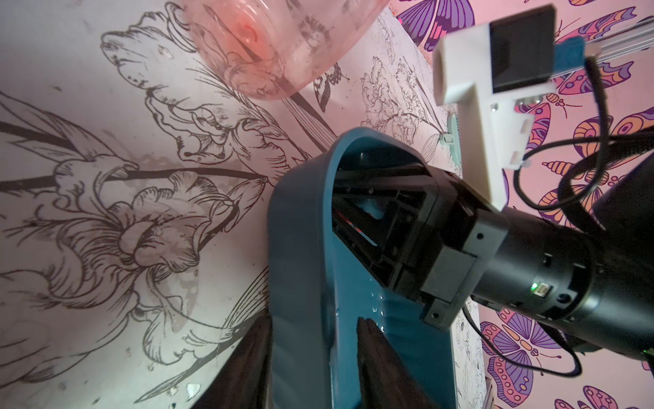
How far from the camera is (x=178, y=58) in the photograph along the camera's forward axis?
124 millimetres

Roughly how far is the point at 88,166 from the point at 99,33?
0.185 feet

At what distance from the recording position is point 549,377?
1.763ft

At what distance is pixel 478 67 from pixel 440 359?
202 mm

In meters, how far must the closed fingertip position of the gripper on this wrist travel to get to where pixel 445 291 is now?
0.067

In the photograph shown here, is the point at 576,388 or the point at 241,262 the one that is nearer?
the point at 241,262

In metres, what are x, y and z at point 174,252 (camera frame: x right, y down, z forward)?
(-0.070, 0.024, 0.114)

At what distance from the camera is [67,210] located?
8.9 cm

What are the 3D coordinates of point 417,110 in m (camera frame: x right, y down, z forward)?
(0.173, -0.145, 0.392)

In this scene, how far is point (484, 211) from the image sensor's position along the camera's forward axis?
0.109m

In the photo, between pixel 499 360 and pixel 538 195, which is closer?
pixel 538 195

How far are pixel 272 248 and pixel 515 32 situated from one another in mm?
154

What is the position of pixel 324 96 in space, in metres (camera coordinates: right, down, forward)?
(0.007, -0.090, 0.211)

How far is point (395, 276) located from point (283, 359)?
7.4cm

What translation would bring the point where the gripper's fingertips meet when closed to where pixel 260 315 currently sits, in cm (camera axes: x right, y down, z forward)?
(-3.5, 1.7, 4.9)

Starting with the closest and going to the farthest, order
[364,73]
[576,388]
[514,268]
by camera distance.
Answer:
[514,268]
[364,73]
[576,388]

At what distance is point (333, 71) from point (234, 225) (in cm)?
17.4

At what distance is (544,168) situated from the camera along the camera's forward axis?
1.799ft

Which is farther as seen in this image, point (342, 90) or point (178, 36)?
point (342, 90)

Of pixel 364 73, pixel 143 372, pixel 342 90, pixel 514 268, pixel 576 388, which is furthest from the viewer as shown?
pixel 576 388

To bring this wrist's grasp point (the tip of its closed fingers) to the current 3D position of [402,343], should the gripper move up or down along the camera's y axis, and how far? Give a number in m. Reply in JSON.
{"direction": "down", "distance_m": 0.071}

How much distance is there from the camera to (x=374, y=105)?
28.0cm

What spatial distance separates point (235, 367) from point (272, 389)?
87 millimetres

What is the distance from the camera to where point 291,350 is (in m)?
0.115

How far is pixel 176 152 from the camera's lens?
0.118 m

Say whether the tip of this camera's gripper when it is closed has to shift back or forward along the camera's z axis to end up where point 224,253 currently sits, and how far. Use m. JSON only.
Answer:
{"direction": "forward", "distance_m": 0.037}

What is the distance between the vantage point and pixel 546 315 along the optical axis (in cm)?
12.5
